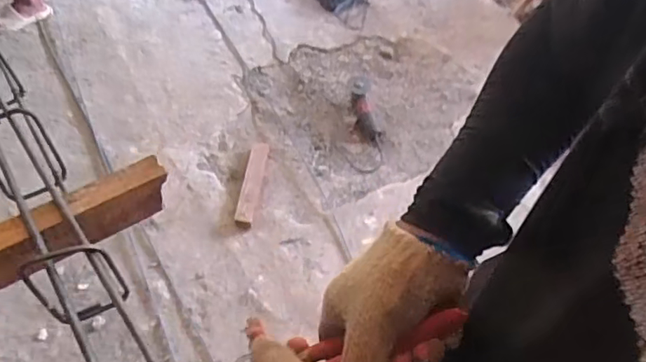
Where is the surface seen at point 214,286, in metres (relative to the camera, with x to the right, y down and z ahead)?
(-0.323, 0.315, 1.599)

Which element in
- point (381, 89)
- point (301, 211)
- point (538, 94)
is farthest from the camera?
point (381, 89)

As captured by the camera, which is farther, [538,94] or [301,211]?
[301,211]

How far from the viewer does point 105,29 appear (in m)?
2.196

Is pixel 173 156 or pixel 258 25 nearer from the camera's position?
pixel 173 156

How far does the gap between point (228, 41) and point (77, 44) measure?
63.5 centimetres

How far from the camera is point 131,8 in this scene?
2.528 metres

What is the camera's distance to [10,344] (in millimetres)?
1443

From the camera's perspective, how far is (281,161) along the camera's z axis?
78.25 inches

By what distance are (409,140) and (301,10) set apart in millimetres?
904

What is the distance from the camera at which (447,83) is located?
2.339 m

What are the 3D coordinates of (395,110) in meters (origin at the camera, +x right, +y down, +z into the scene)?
(0.299, -0.293, 2.221)

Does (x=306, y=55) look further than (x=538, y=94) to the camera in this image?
Yes

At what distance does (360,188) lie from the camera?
193.0 centimetres

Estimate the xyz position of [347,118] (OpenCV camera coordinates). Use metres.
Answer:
(0.100, -0.254, 2.187)

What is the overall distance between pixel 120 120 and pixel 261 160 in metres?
0.568

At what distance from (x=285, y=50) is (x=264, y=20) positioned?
7.92 inches

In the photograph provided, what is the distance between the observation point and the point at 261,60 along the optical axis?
7.787 feet

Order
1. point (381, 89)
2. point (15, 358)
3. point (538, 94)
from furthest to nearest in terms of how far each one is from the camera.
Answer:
point (381, 89) > point (15, 358) > point (538, 94)

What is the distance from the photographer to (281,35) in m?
2.388

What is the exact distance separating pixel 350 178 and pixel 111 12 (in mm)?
1278

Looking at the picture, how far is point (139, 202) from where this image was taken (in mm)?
619

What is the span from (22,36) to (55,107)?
53.1cm
